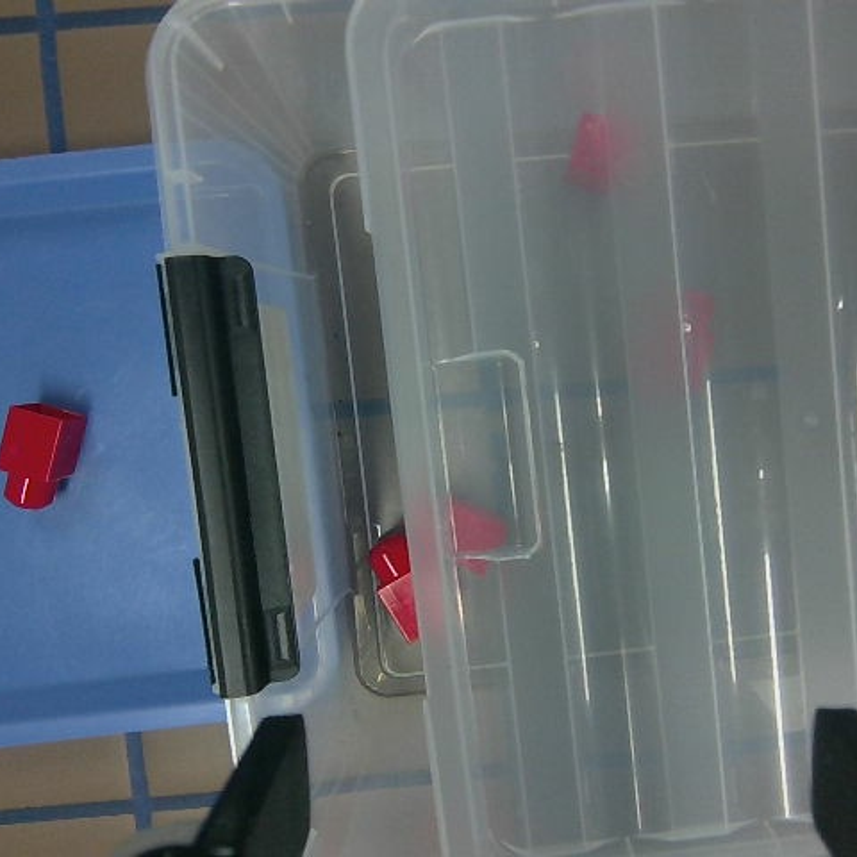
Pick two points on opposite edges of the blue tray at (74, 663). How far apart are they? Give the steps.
True size ≈ 32.7 cm
Edges: (5, 161), (67, 738)
Size in pixels = √((67 − 5)² + (738 − 161)²) = 580 px
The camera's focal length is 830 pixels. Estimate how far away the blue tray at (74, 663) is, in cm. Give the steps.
Depth = focal length × true size / size in pixels = 830 × 32.7 / 580 = 46.8 cm
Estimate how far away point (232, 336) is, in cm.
32.0
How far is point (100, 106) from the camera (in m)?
0.470
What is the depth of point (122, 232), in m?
0.474
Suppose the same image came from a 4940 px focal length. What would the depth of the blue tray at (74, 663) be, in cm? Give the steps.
Depth = focal length × true size / size in pixels = 4940 × 32.7 / 580 = 278.5 cm
